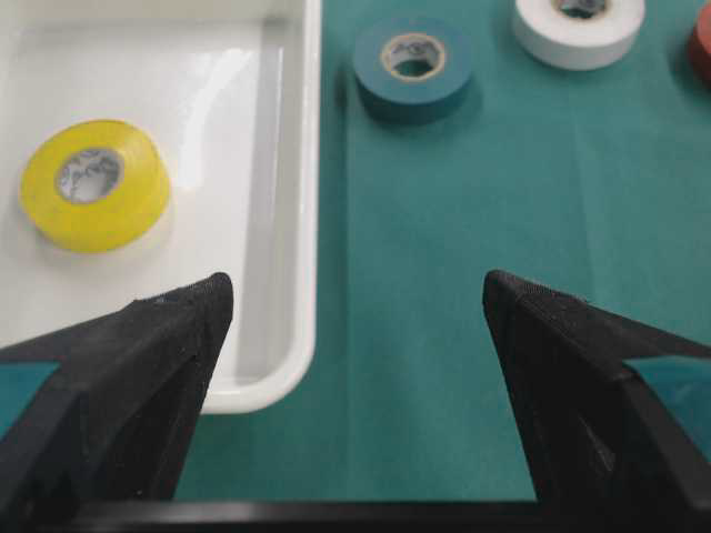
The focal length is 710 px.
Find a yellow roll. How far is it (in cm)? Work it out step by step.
Pixel: (94, 183)
Opposite edges: (39, 227), (154, 145)
Size in pixels = sqrt((154 - 39)^2 + (227 - 145)^2) = 141 px
Physical size ≈ 7.3 cm
Distance = focal length * physical size / size in pixels = 710 * 7.3 / 141 = 36.8 cm
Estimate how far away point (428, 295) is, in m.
0.356
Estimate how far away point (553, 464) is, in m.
0.126
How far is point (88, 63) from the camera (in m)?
0.443
